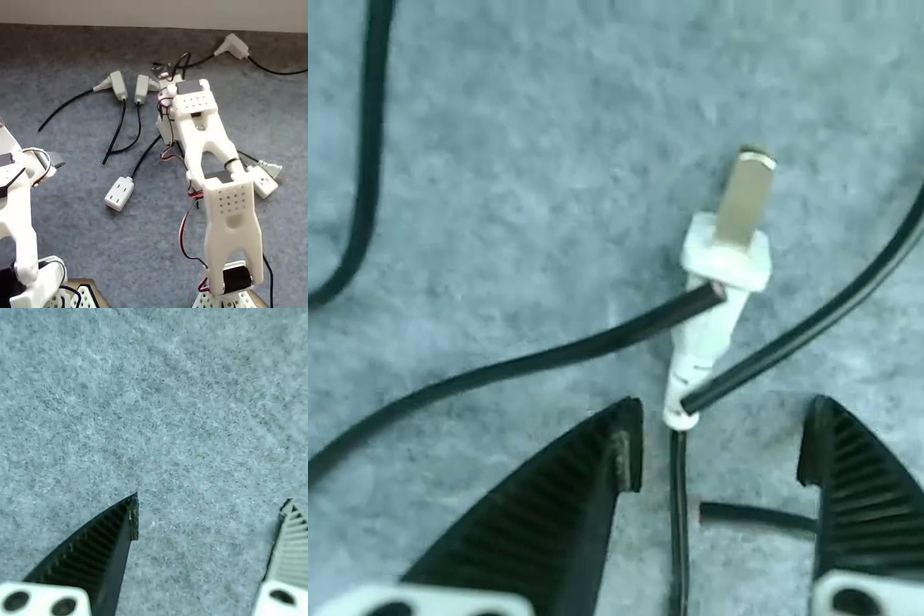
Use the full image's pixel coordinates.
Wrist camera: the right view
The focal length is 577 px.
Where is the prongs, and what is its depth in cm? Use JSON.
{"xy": [746, 199], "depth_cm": 10.6}
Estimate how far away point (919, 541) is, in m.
0.086
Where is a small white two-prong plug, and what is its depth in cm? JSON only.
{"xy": [720, 275], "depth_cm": 10.7}
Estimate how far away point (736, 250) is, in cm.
10.7
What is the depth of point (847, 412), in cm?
11.4
